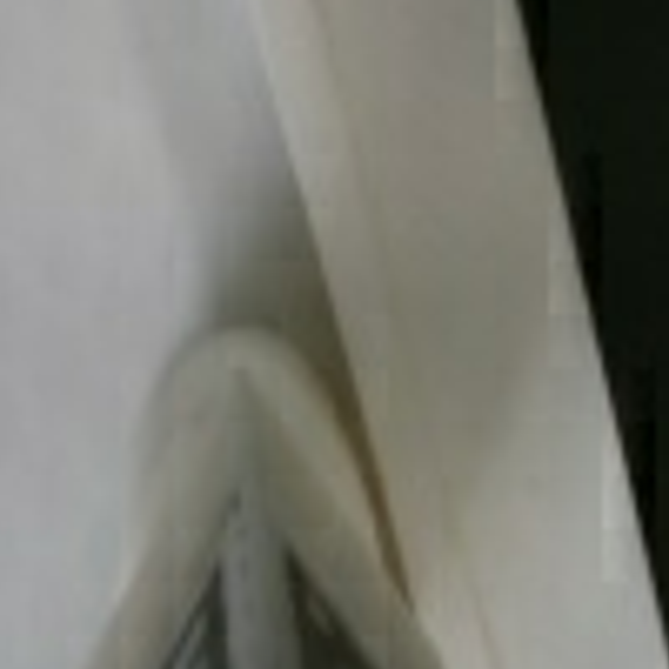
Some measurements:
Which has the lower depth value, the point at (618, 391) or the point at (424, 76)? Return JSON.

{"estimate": "point at (424, 76)"}

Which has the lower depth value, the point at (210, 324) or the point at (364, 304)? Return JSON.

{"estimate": "point at (364, 304)"}

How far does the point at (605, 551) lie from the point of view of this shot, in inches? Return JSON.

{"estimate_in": 5.1}

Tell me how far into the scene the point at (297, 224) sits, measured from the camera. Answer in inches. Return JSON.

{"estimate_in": 5.7}

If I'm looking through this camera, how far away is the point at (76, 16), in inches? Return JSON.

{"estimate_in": 5.5}

